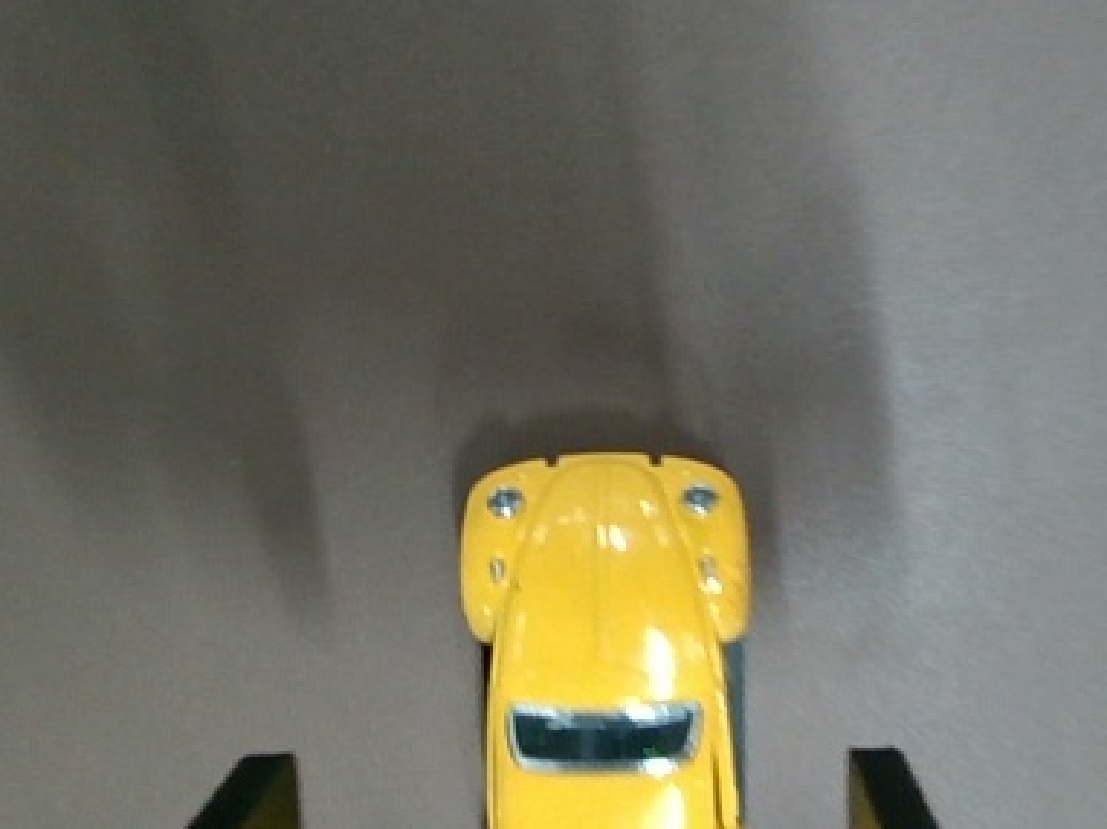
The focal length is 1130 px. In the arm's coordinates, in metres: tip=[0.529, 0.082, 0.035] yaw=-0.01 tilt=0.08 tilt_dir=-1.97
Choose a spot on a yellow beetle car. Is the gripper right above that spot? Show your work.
Yellow beetle car: at (607, 578)
Spot straight below the gripper: (576, 780)
Offset right in the image ≈ 0.006 m
Offset up in the image ≈ 0.032 m
Image right, in the arm's axes = (cos(yaw), sin(yaw)) = (cos(-0.01), sin(-0.01)) = (1.000, -0.010)
Image up, in the arm's axes = (-sin(yaw), cos(yaw)) = (0.010, 1.000)
Move = offset right · image right + offset up · image up = 0.006 · (1.000, -0.010) + 0.032 · (0.010, 1.000) = (0.006, 0.032) m
Goal = tip + move = (0.529, 0.082) + (0.006, 0.032) = (0.535, 0.114) m
Length of the move = √(0.006² + 0.032²) = 0.033 m
Lined up (within 0.02 m)? 0.033 ≥ 0.02, so no
